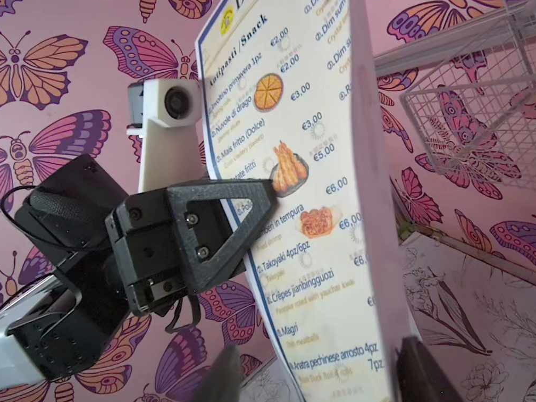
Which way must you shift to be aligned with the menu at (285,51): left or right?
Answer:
left
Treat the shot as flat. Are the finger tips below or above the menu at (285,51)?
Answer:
below
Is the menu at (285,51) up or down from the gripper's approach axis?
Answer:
up
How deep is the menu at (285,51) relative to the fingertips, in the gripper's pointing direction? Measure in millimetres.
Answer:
136
